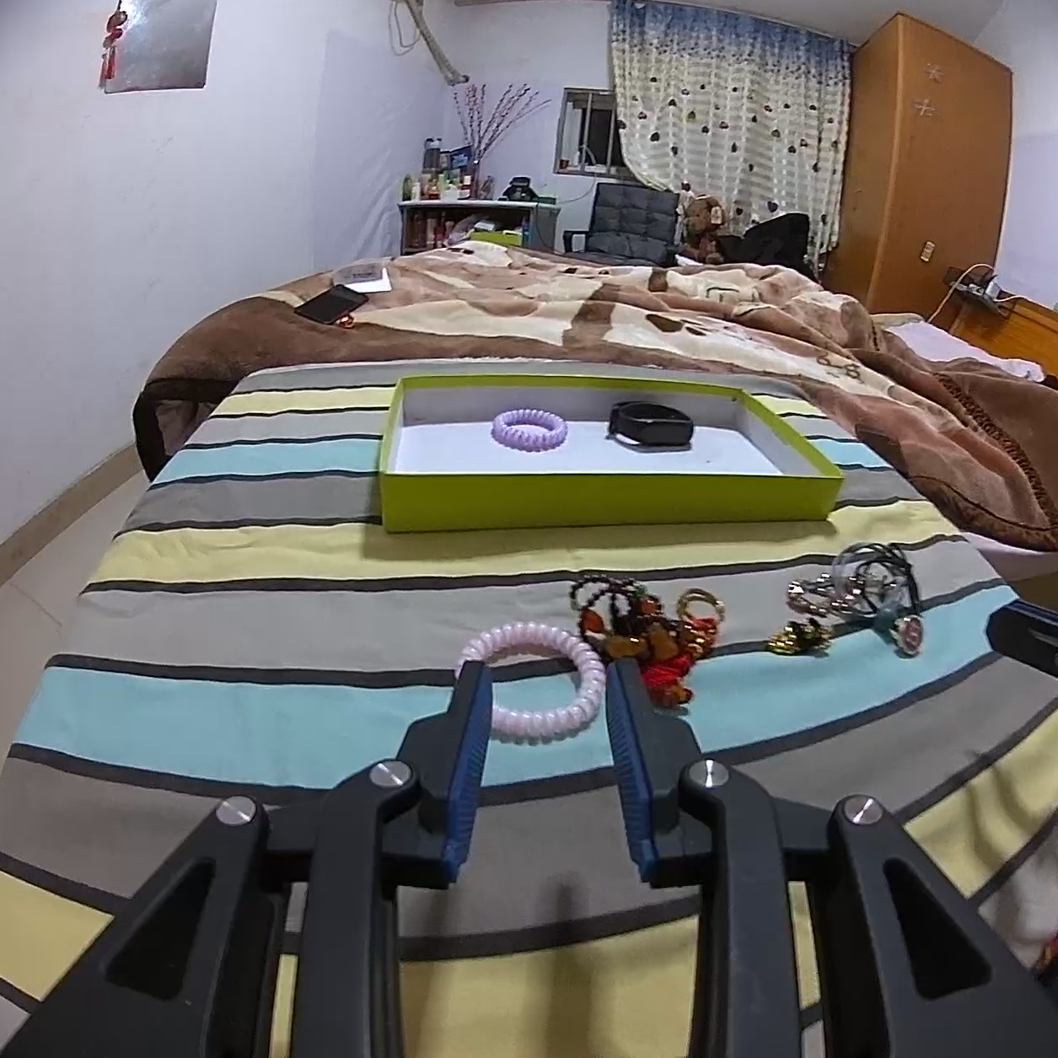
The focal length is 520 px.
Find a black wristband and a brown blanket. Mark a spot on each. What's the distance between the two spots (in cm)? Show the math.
Black wristband: at (651, 424), depth ≈ 34.7 cm
Brown blanket: at (637, 317), depth ≈ 92.6 cm
Gap across the image ≈ 36.7 cm
Depth gap = 92.6 - 34.7 = 57.9 cm
Total distance = √(gap across the image² + depth gap²) = √(36.7² + 57.9²) = 68.6 cm
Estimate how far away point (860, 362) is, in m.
1.05
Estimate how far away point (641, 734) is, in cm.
9.0
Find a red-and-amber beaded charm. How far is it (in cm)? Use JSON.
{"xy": [637, 627], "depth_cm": 19.7}
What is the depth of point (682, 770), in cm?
7.8
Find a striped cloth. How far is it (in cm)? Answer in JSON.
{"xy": [282, 627], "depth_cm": 19.7}
